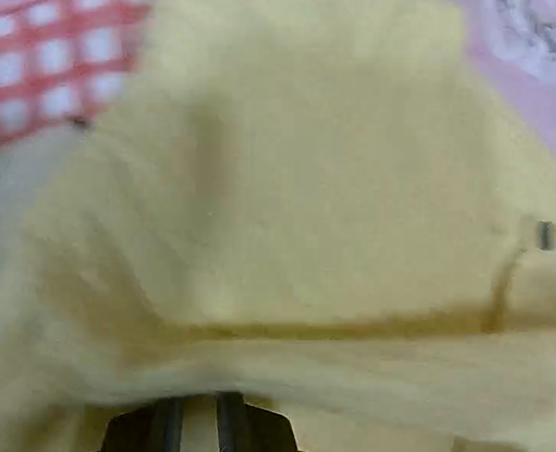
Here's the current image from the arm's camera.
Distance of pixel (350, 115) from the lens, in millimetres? Pixel (350, 115) sits about 170mm away.
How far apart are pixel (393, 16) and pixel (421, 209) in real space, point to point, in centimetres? ~8.6cm
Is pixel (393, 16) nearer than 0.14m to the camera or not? No
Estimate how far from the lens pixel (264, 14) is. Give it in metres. The depth is 0.156m.
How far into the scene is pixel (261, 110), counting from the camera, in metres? I'd say 0.149m.
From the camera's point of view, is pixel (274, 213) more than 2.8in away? Yes
